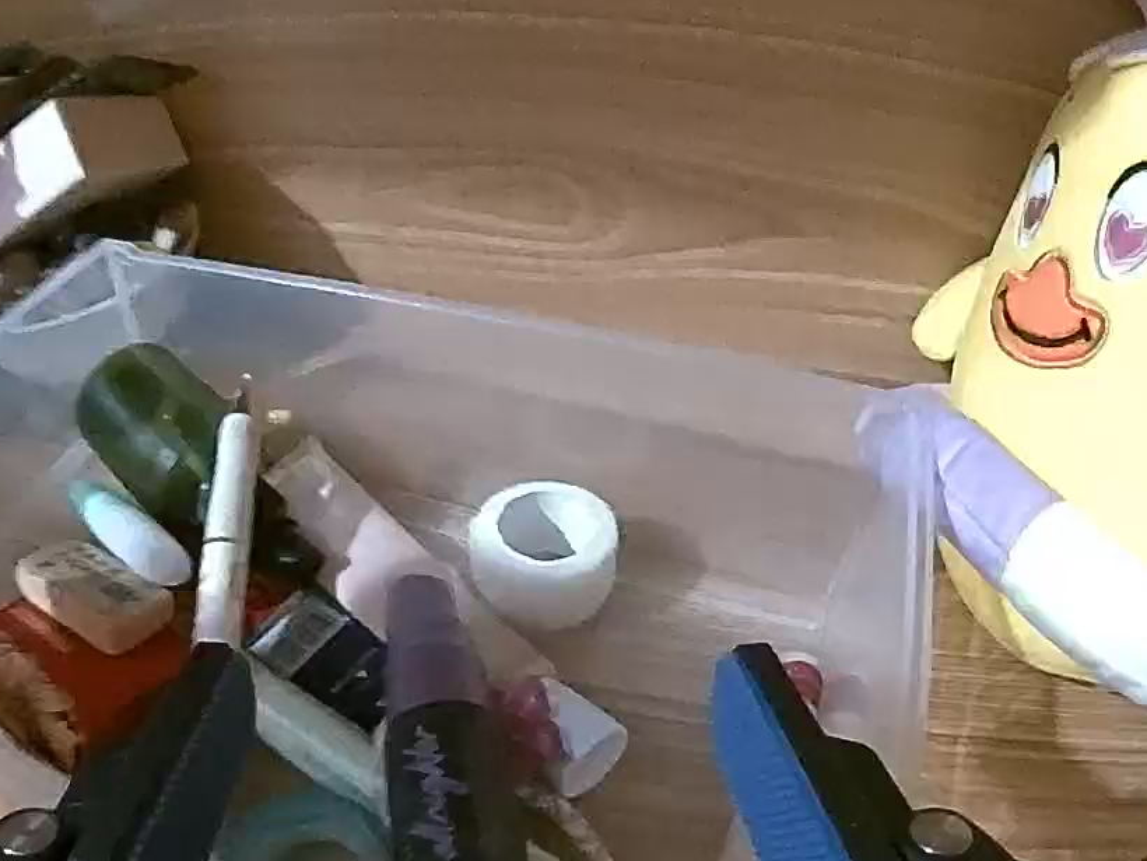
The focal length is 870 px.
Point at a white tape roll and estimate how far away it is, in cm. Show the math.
Position in the image: (543, 543)
Edge pixels: (544, 480), (544, 629)
Apparent size = 629 - 480 = 149 px
True size ≈ 4.2 cm
Depth = focal length * true size / apparent size = 870 * 4.2 / 149 = 24.5 cm
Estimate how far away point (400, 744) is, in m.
0.165
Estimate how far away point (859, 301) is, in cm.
30.0
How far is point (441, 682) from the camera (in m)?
0.176
